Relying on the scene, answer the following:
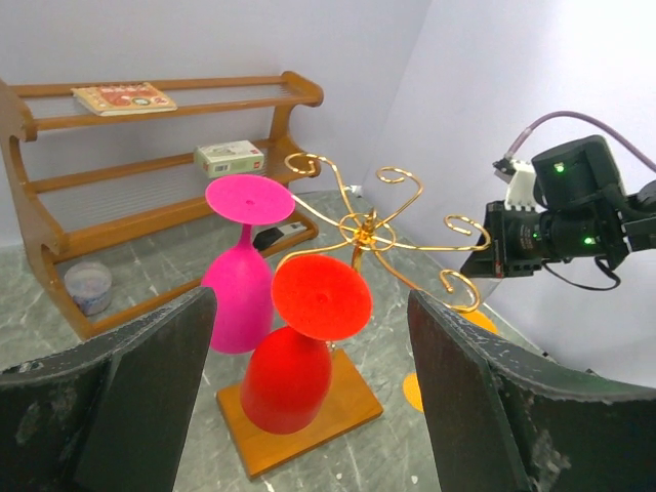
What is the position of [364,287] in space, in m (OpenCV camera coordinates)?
(0.028, 0.029, 0.305)

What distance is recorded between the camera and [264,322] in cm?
40.8

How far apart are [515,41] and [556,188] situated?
0.503 metres

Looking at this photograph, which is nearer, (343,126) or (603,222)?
(603,222)

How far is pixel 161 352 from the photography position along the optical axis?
0.332ft

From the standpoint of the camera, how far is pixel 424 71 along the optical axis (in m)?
0.931

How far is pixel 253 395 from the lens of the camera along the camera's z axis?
35.1 centimetres

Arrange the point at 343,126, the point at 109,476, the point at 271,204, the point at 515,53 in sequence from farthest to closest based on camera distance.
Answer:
the point at 343,126
the point at 515,53
the point at 271,204
the point at 109,476

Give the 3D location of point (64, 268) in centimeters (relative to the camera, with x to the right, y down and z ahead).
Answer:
(-42.8, 3.1, 64.8)

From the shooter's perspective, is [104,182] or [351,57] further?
[351,57]

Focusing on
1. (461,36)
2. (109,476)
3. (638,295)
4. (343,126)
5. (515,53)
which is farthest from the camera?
(343,126)

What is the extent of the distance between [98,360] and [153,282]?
0.654 m

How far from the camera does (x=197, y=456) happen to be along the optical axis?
19.24 inches

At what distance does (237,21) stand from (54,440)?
736 millimetres

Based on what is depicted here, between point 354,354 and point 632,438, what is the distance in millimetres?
650

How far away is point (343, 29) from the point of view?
0.801m

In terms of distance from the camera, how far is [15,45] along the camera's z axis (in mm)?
513

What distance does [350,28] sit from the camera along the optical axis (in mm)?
808

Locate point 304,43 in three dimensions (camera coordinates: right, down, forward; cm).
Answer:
(-4.2, -39.7, 77.2)

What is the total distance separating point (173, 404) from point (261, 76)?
2.446 feet

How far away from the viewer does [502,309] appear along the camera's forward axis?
916 millimetres

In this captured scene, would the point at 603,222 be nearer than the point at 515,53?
Yes

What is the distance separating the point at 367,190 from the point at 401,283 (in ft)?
1.253
